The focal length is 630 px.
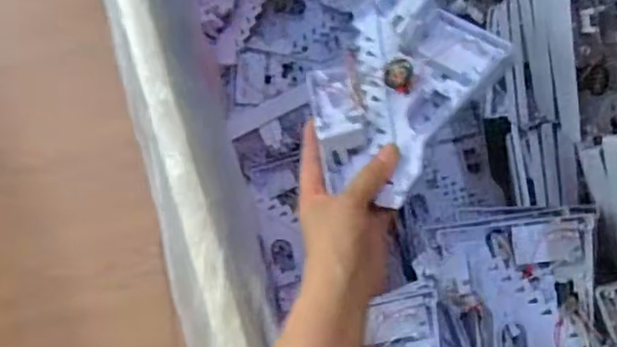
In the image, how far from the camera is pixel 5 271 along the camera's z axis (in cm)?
92.2

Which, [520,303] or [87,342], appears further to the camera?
[87,342]

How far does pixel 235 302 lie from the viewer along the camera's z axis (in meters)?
0.485

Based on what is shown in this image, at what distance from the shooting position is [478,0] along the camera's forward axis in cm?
84.0

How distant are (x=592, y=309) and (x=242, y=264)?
30.0cm

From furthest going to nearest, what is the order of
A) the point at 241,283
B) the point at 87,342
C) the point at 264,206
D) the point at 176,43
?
the point at 87,342 → the point at 264,206 → the point at 176,43 → the point at 241,283

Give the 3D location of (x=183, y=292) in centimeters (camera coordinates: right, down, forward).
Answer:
(-10.2, 9.9, 52.4)

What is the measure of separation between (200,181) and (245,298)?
9.8 centimetres

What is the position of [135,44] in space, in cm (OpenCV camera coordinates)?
(-13.5, -10.1, 52.3)

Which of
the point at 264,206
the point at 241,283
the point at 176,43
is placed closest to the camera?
the point at 241,283

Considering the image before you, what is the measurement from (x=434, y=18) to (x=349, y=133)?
0.402 ft

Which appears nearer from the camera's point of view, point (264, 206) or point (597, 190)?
point (597, 190)

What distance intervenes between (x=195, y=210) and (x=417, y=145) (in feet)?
0.589

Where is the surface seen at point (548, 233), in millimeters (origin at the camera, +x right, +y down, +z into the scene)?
(209, 52, 527)

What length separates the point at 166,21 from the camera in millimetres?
564

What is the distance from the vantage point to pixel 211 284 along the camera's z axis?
484 mm

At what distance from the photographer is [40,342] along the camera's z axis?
0.891 metres

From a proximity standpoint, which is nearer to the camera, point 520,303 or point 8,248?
point 520,303

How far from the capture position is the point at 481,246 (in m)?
0.539

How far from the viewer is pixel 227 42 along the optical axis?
0.763 metres

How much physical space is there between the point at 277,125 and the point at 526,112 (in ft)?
0.901

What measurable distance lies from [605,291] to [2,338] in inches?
31.02

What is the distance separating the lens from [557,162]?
2.065 ft
